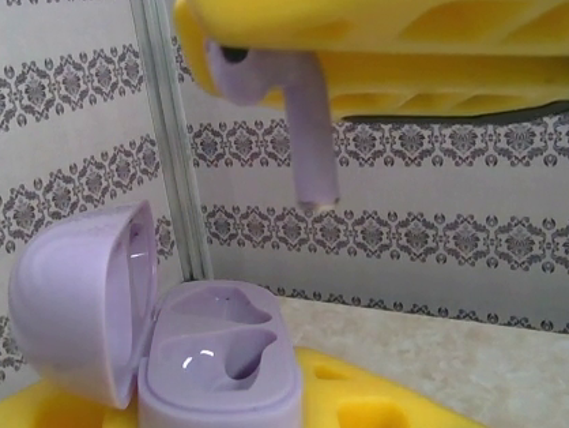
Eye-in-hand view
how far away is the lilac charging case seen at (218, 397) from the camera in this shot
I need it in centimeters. 6.2 centimetres
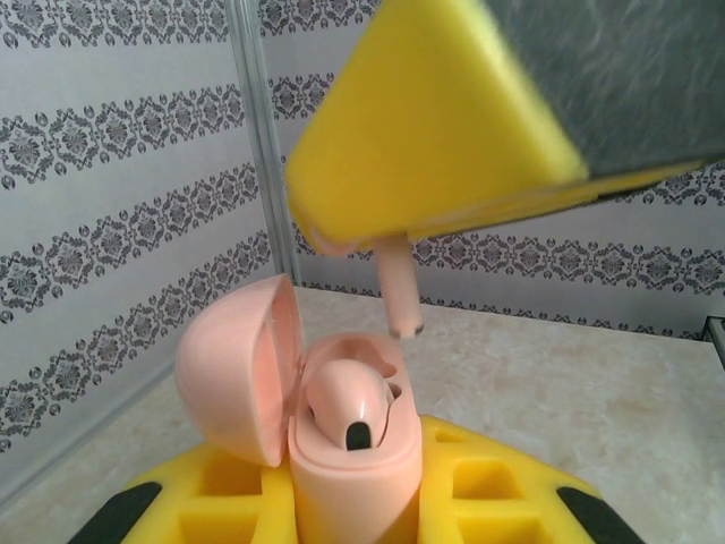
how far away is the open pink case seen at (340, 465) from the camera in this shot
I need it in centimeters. 6.0 centimetres
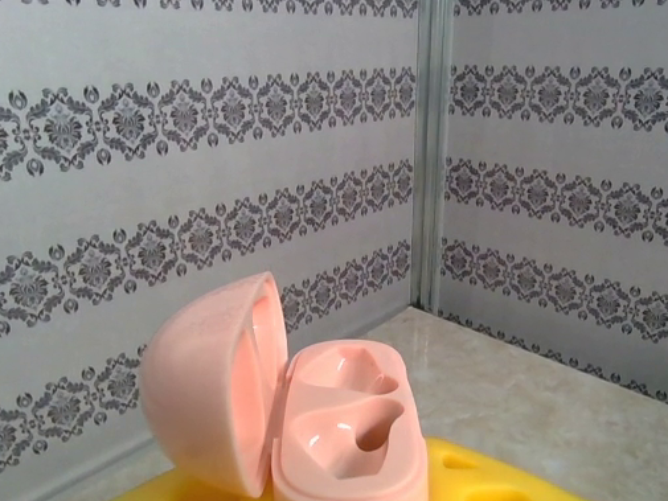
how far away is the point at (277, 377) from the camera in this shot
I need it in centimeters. 9.1 centimetres
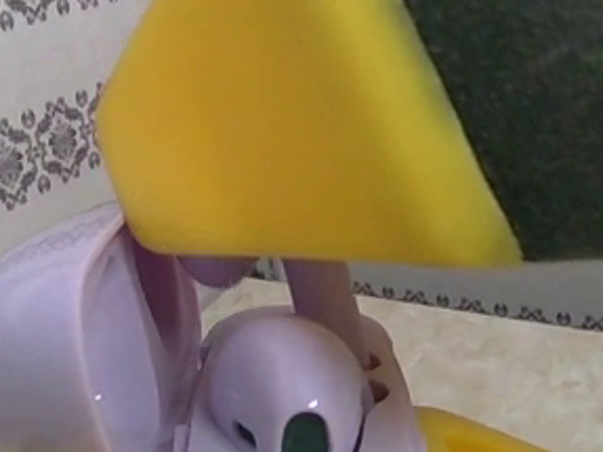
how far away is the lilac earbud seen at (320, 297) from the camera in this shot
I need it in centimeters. 8.1 centimetres
